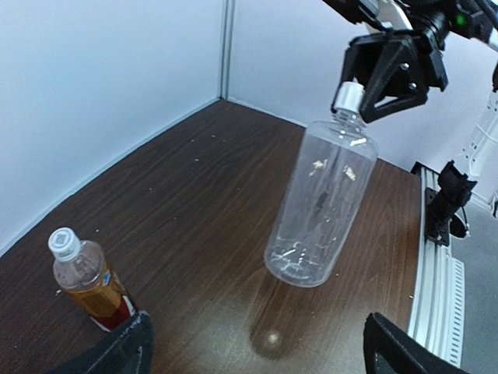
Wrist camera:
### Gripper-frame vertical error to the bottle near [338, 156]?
3.4 centimetres up

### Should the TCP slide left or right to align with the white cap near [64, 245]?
left

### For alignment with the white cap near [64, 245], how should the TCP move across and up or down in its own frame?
18.5 centimetres to the left; 4.0 centimetres down

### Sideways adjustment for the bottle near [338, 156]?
6.1 centimetres to the right

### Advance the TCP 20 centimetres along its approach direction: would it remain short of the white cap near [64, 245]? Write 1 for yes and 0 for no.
0

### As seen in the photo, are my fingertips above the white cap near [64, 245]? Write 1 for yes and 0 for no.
0

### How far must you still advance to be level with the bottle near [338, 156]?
approx. 12.7 centimetres

